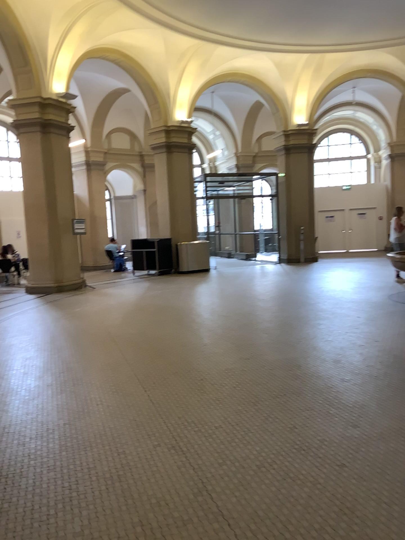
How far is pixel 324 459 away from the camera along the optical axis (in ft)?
8.85

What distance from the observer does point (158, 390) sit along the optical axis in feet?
13.0

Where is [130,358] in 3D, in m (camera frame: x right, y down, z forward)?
(-0.80, 0.99, 4.95)

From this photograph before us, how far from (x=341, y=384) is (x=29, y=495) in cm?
262

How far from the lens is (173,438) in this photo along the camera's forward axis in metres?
3.05

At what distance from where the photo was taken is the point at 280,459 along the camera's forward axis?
272cm

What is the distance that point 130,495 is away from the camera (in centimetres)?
242

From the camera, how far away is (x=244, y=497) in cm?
236

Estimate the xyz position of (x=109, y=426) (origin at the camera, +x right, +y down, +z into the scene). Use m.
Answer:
(-0.69, 1.16, 3.30)

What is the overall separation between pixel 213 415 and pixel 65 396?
1390mm

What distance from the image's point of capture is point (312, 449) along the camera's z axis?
283cm

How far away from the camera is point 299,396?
3.69 metres

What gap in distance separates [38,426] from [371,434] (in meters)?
2.38

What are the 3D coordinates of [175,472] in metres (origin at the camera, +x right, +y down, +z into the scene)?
(-0.17, 1.19, 2.63)

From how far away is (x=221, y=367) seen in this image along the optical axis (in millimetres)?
4523
